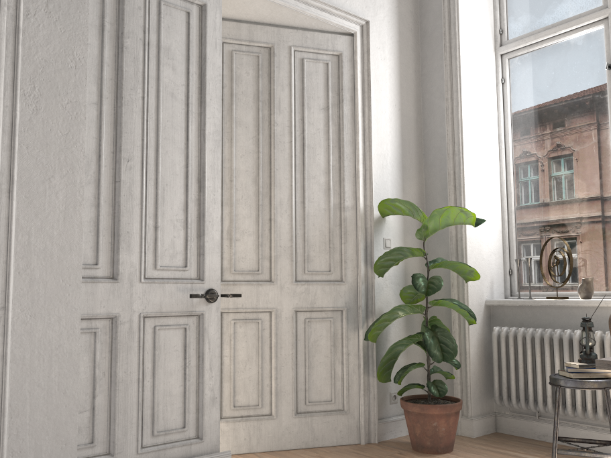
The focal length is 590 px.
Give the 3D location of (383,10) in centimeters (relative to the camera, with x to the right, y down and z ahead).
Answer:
(58, -162, 444)

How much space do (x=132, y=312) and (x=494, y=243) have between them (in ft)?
8.96

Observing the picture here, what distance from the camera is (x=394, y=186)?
434 cm

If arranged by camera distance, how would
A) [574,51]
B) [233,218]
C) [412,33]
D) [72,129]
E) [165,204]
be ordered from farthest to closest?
[412,33] > [574,51] > [233,218] > [165,204] > [72,129]

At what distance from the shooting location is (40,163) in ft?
9.07

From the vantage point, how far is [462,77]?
4.37 meters

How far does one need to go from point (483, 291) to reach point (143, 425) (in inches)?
100

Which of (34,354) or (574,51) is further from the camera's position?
(574,51)

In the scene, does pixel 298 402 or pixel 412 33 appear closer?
pixel 298 402

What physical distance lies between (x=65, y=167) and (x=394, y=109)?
247 centimetres

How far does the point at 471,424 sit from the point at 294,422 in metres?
1.25

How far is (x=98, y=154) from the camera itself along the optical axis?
9.80 ft

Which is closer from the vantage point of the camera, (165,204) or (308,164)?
(165,204)

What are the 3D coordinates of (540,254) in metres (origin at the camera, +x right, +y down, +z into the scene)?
(1.67, 0.18, 4.21)

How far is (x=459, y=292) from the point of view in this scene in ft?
13.9

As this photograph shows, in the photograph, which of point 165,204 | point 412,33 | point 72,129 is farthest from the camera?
point 412,33

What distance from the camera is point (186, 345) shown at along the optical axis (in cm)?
319

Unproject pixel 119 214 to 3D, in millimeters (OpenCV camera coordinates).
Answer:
(-941, -71, 3001)

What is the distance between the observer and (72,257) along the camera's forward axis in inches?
111

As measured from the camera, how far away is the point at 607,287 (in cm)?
396

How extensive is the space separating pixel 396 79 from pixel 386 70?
0.12 m

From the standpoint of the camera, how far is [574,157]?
4.19 metres

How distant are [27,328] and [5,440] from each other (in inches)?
19.0
